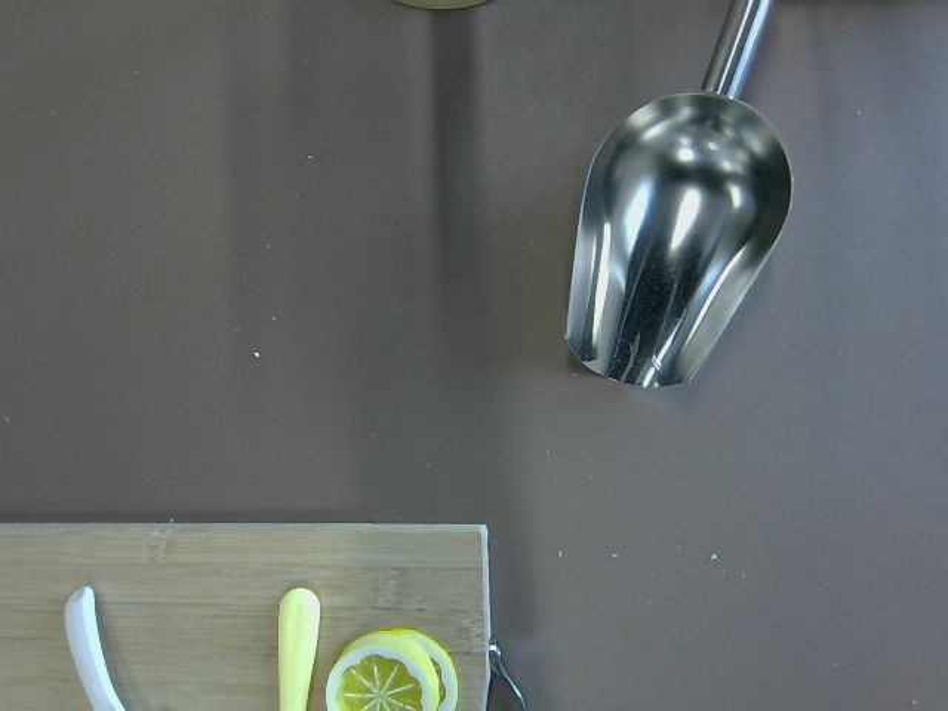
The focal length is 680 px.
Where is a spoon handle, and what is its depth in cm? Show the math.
Location: (742, 30)
Opposite edges: (718, 38), (754, 51)
Apparent span = √((754 - 718)² + (51 - 38)²) = 38 px
True span ≈ 1.8 cm
Distance = focal length × true span / apparent span = 680 × 1.8 / 38 = 32.2 cm
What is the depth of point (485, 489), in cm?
38.0
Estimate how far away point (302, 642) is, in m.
0.365
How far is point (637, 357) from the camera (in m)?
0.355
